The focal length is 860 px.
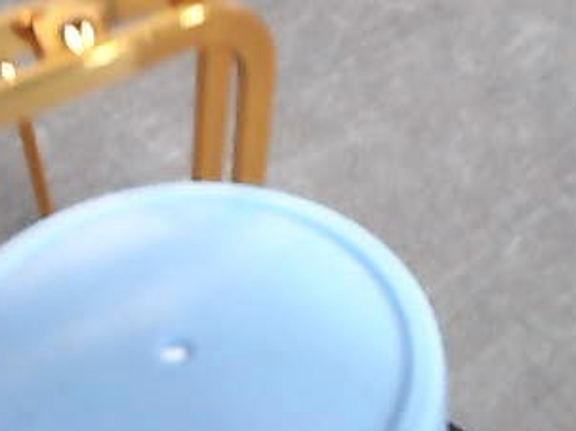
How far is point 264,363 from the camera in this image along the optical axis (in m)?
0.087

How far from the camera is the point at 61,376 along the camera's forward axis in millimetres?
85

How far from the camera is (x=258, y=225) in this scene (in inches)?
4.01

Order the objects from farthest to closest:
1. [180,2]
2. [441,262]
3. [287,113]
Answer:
[287,113] > [441,262] > [180,2]

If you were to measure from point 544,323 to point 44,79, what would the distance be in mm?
238

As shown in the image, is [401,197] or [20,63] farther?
[401,197]

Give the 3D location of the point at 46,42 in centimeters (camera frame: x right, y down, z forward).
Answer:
(-2.8, -2.0, 10.1)

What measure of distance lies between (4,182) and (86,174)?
0.031 meters

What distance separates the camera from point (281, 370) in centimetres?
8.7

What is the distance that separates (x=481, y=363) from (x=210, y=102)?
18.8cm

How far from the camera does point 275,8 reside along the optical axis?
1.346 ft

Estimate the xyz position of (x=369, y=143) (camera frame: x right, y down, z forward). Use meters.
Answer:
(0.032, -0.028, 0.354)

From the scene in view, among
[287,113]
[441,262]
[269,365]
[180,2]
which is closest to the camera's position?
[269,365]

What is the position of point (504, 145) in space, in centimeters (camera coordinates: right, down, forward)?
(8.6, -2.7, 35.9)

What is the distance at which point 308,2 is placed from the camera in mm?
414

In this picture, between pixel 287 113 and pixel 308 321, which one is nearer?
pixel 308 321

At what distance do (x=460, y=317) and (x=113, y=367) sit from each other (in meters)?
0.227

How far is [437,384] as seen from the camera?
3.45 inches

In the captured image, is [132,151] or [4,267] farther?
[132,151]

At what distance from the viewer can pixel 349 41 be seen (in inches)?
15.64

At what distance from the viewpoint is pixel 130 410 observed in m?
0.082
